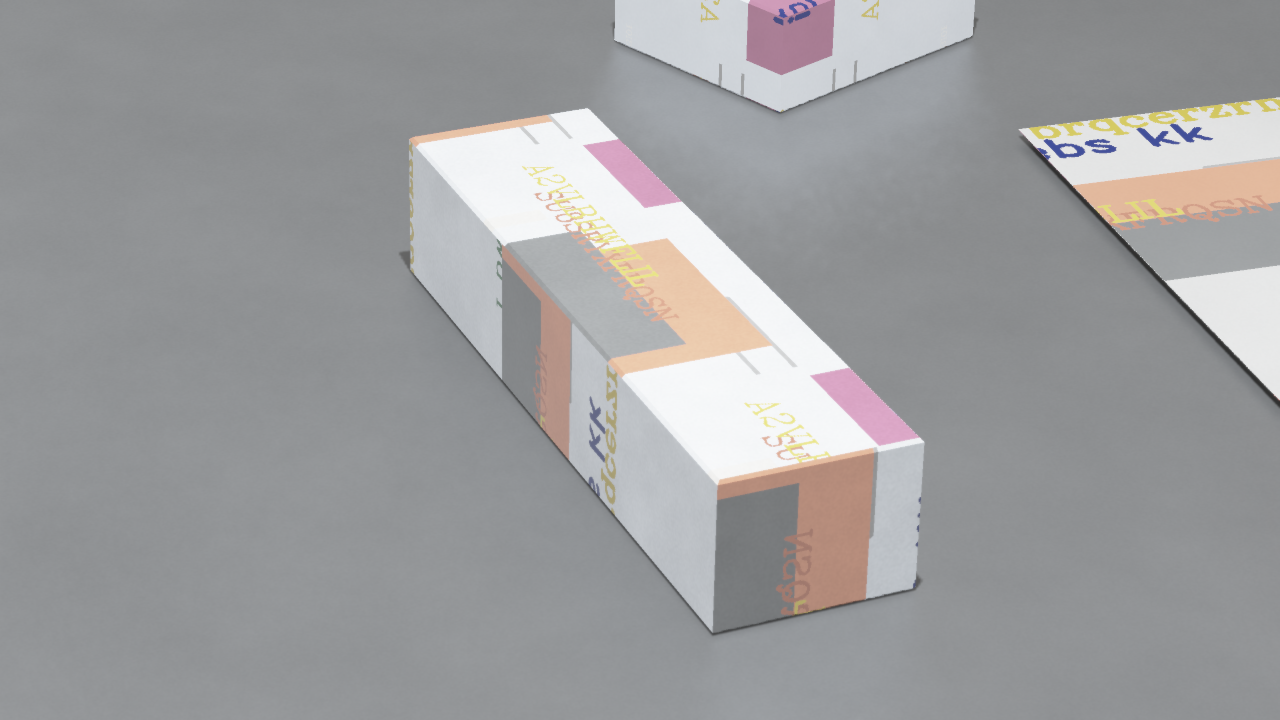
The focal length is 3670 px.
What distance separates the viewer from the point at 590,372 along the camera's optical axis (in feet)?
2.625

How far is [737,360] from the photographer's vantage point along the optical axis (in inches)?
31.08

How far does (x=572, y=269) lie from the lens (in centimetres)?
82.6

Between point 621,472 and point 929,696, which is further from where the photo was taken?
point 621,472

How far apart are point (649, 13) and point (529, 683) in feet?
1.038

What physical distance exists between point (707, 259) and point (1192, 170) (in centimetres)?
18.3

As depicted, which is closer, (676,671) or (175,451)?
(676,671)

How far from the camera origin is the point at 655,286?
819 millimetres

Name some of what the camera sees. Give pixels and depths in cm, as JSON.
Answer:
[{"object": "box", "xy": [666, 370], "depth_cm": 78.5}]

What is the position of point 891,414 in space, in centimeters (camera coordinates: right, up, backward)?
(5.3, -1.1, -77.0)

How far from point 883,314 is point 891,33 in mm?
146

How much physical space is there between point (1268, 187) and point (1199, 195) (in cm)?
1.9

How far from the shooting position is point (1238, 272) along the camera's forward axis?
90.7 cm

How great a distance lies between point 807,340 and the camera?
0.798 meters

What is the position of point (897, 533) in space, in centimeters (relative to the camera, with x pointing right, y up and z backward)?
(5.4, -3.6, -76.9)

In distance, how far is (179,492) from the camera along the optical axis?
80.9 cm

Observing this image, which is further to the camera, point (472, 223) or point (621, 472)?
point (472, 223)

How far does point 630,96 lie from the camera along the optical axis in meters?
0.999
